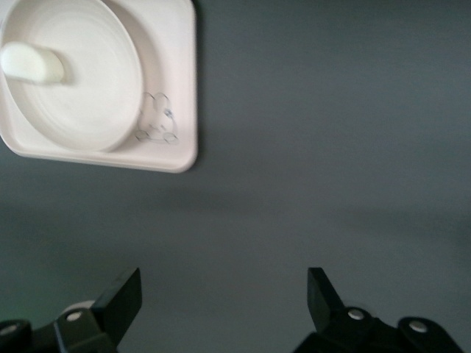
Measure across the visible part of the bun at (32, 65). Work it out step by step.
Real size ≈ 4.6 cm
Endpoints: (28, 83), (37, 47)
Size in pixels = √((37 - 28)² + (83 - 47)²) = 37 px
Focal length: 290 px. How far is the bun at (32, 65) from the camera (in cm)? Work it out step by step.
Distance = focal length × real size / size in pixels = 290 × 4.6 / 37 = 36.1 cm
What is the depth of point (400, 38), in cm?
29.5
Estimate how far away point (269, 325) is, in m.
0.454
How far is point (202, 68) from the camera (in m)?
0.344
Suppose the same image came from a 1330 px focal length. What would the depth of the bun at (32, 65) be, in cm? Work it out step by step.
Distance = focal length × real size / size in pixels = 1330 × 4.6 / 37 = 165.4 cm
